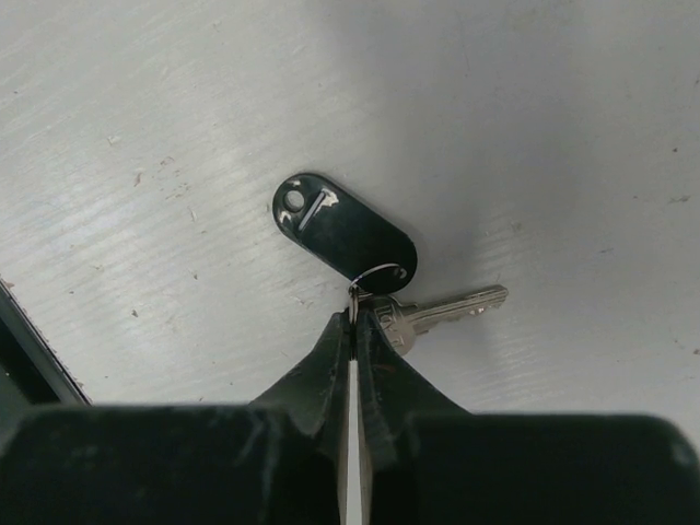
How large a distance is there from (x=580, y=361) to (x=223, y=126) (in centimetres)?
13.4

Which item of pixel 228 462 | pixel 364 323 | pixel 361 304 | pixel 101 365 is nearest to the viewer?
pixel 228 462

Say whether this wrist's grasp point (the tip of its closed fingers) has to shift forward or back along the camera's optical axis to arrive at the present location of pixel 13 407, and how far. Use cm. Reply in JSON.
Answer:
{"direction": "forward", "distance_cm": 4.8}

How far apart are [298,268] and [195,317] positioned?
0.042 meters

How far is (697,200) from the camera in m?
0.129

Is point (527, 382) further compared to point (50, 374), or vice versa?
point (50, 374)

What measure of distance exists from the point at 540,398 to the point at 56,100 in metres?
0.181

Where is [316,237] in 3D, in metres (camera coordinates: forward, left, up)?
(0.144, 0.010, 0.007)

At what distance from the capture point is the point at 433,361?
15.9 cm

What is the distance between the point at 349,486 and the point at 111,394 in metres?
0.150

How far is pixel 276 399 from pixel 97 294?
11.4 centimetres

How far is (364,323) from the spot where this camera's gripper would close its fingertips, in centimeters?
1.9

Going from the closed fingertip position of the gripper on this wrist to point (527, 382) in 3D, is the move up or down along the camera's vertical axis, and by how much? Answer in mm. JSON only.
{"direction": "down", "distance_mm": 21}

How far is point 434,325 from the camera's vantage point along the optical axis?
0.153 metres

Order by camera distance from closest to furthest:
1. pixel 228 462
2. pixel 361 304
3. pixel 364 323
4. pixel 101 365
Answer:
pixel 228 462 < pixel 364 323 < pixel 361 304 < pixel 101 365

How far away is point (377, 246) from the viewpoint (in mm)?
143

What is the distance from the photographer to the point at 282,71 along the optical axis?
13.1 centimetres

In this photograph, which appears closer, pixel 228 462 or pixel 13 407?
pixel 228 462

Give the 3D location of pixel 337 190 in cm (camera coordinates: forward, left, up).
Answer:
(13.8, 0.4, 2.1)

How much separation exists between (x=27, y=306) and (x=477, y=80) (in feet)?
0.559

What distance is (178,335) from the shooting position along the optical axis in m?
0.168

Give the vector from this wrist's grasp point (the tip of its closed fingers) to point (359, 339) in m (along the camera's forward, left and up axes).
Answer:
(-0.032, -0.001, 0.000)

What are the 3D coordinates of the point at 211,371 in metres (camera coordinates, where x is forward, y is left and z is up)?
(0.172, 0.050, -0.040)

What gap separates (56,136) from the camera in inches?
5.75

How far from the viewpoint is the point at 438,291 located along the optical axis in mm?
149

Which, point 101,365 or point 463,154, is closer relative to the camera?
point 463,154

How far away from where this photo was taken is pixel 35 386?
192 millimetres
